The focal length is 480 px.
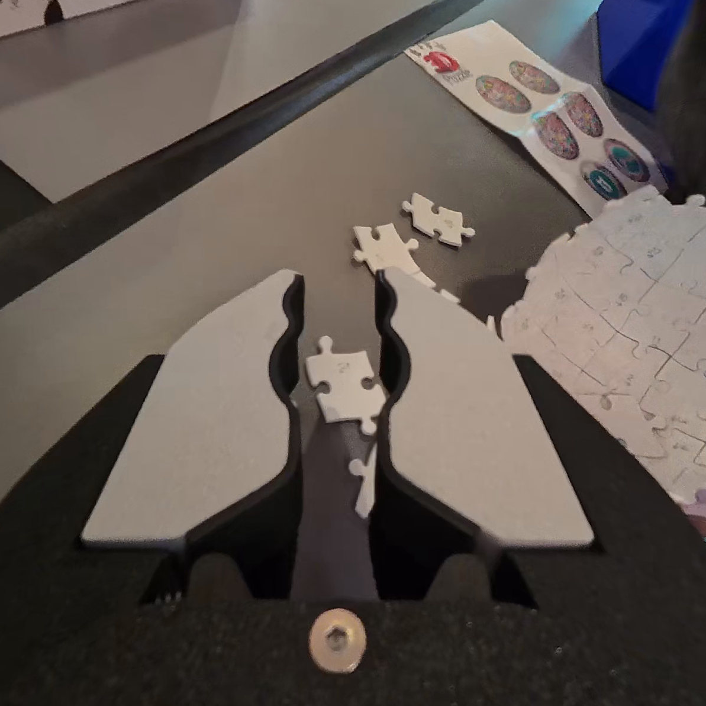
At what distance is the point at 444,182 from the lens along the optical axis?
0.273m

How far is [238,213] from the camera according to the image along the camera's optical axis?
0.682ft

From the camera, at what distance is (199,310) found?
0.181 m

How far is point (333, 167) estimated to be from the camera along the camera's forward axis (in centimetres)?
24.4

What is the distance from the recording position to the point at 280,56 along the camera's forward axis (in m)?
0.269

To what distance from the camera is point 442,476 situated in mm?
73

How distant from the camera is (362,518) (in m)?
0.170

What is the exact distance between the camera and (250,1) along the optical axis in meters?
0.282

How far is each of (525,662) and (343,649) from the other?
19 mm

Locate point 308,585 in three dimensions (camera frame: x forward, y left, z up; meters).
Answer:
(0.156, 0.014, -0.071)

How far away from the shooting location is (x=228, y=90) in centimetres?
23.9

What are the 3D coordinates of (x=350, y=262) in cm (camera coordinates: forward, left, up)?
(22.0, 0.2, 4.4)

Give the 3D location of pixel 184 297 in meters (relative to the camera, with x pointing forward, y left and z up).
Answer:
(0.181, 0.065, 0.022)
